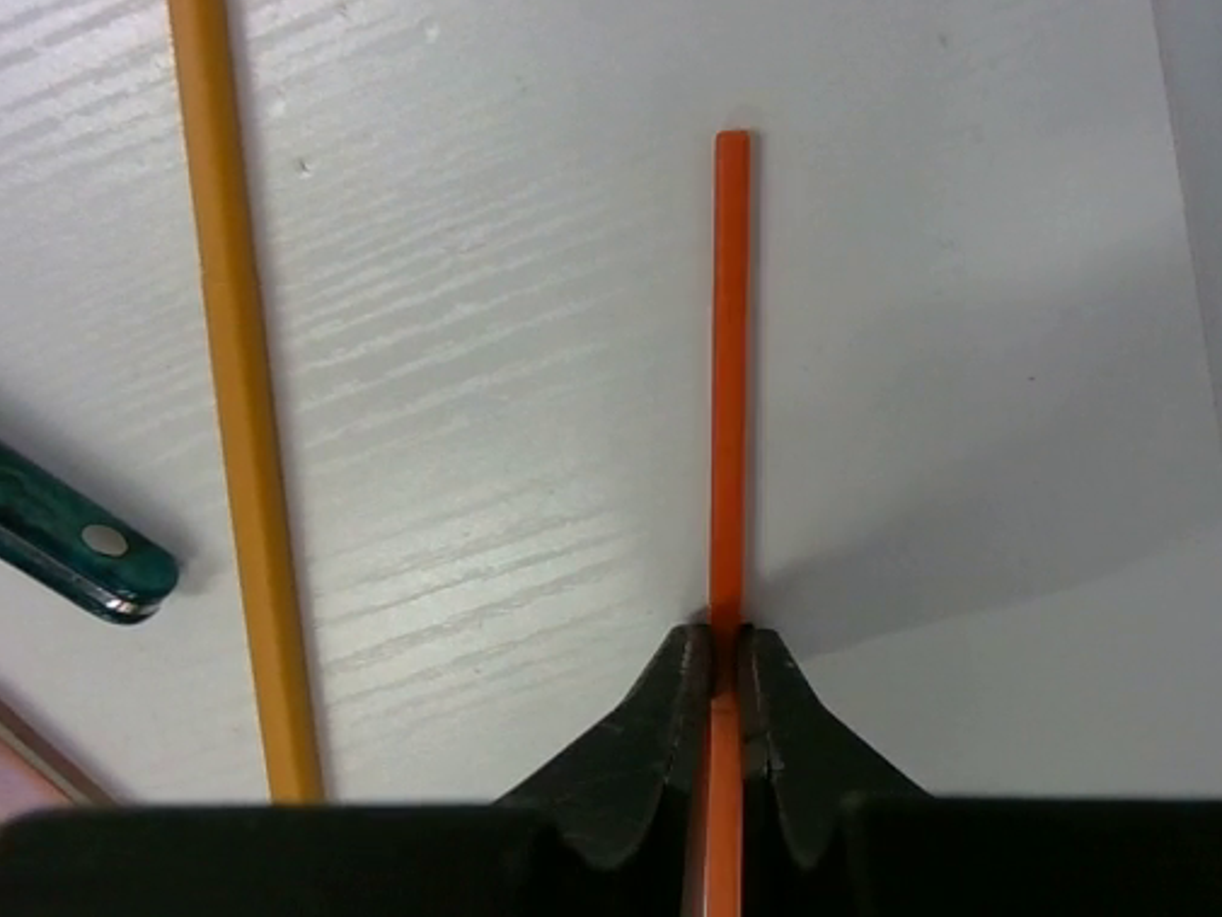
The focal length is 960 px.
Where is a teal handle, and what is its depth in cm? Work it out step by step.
Location: (18, 511)
Endpoints: (20, 570), (71, 491)
Apparent size = sqrt((71 - 20)**2 + (570 - 491)**2) = 94 px
Real size ~ 1.3 cm
Distance from the camera = focal length * real size / apparent size = 960 * 1.3 / 94 = 13.3 cm
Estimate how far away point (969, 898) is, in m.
0.032
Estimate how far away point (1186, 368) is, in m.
0.126
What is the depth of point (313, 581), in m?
0.148
